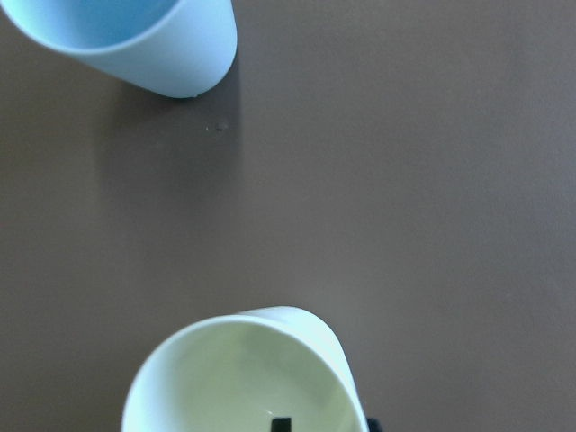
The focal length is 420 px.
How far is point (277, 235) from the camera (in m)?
0.208
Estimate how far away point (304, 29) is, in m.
0.209
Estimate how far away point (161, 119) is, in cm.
21.6
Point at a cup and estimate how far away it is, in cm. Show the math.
Location: (250, 371)
Endpoints: (140, 369), (349, 369)
Size in the image = 349 - 140 = 209 px
Actual size ≈ 9.5 cm
Distance from the camera = focal length · actual size / size in the image = 420 · 9.5 / 209 = 19.1 cm
